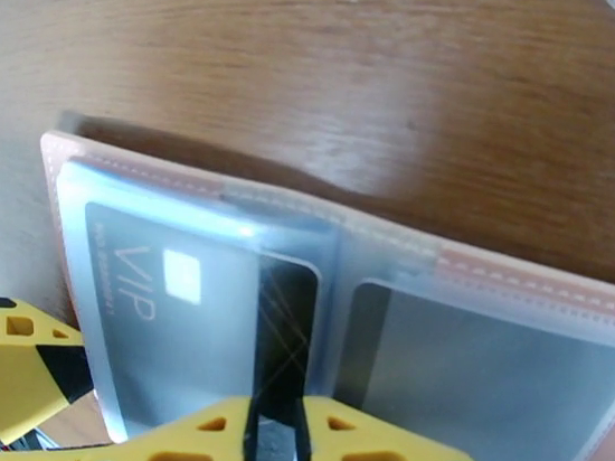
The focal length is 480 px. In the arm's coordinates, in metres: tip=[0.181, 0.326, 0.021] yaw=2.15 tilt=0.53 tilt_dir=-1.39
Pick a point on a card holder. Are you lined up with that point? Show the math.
Card holder: at (533, 367)
Spot straight below the gripper: (301, 401)
Gap right in the image ≈ 0.043 m
Gap up in the image ≈ 0.022 m
Image right, in the arm's axes = (cos(yaw), sin(yaw)) = (cos(2.15), sin(2.15)) = (-0.547, 0.837)
Image up, in the arm's axes = (-sin(yaw), cos(yaw)) = (-0.837, -0.547)
Move = gap right × image right + gap up × image up = 0.043 × (-0.547, 0.837) + 0.022 × (-0.837, -0.547) = (-0.042, 0.024) m
Target = tip + move = (0.181, 0.326) + (-0.042, 0.024) = (0.139, 0.350) m
Distance to move = √((-0.042)² + 0.024²) = 0.048 m
Lined up (within 0.02 m)? 0.048 ≥ 0.02, so no
